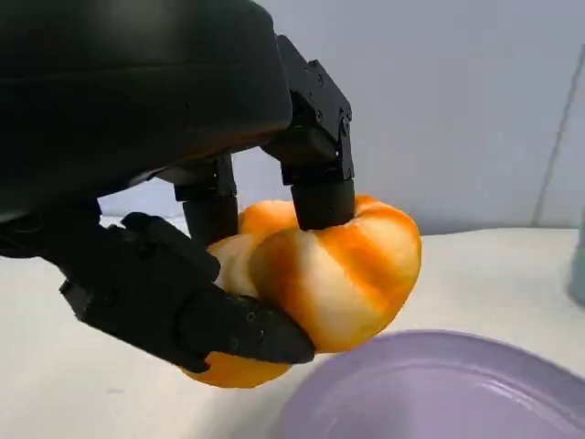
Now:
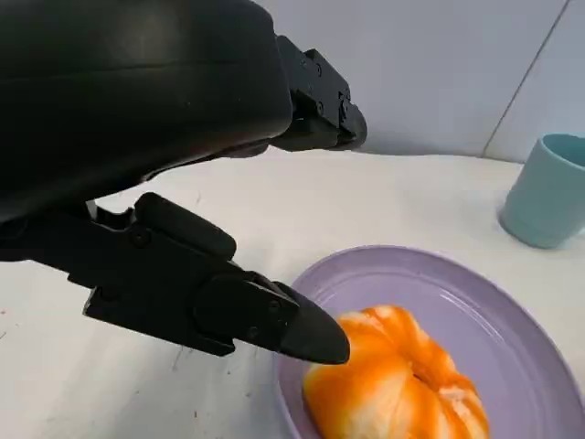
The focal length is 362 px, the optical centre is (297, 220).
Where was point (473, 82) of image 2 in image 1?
[499, 150]
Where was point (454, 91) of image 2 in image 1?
[482, 162]
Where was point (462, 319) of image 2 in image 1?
[536, 428]
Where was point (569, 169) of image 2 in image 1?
out of view
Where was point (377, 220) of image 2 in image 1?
[412, 306]
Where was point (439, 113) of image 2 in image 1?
[471, 186]
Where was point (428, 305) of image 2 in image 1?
[483, 408]
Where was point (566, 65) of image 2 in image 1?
out of view
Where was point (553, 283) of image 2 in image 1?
out of view
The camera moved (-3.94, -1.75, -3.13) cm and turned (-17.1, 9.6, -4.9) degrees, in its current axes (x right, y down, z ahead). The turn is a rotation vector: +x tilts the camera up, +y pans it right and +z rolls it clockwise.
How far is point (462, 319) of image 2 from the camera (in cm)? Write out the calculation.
Match in image 1: (536, 428)
Lens distortion: small
With the camera's turn undone = (536, 428) rotated by (17.1, -9.6, 4.9) degrees = (426, 305)
Disparity in x = 426 - 462 = -36 px
Pixels from centre = 426 - 297 = 129 px
Depth = (focal length × move right - pixels from centre × move ahead) / disparity = (362 × (-3.94) - 129 × (-3.13)) / (-36) = (-1426.28 - (-403.77)) / (-36) = -1022.51 / (-36) = 28.4 cm
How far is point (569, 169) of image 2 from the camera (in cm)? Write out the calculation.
Match in image 1: out of view, so can't triangulate
Estimated depth ≈ 31.4 cm
